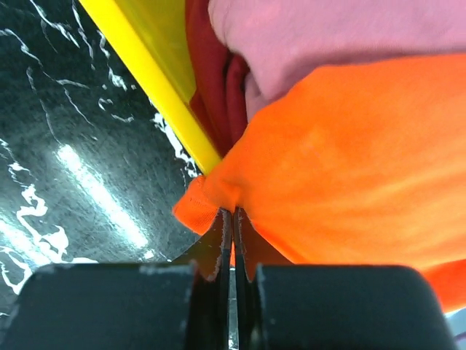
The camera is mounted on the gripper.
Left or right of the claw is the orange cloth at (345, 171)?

Right

